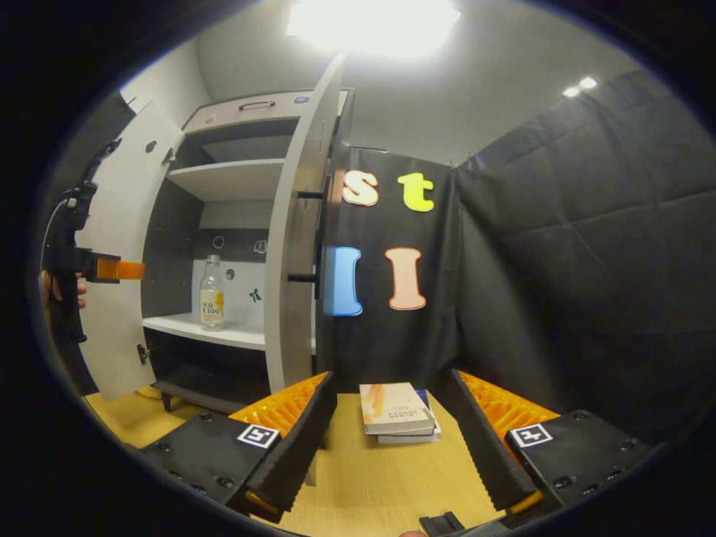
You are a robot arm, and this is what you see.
In this image, the depth of point (267, 317) is roughly 21.4 centimetres.
Point (476, 228) and point (432, 120) are 84.6 centimetres apart.
From the lens, point (528, 215) is about 69.0 centimetres away.
Between point (227, 213) and point (478, 180), the one closer to the camera is point (227, 213).
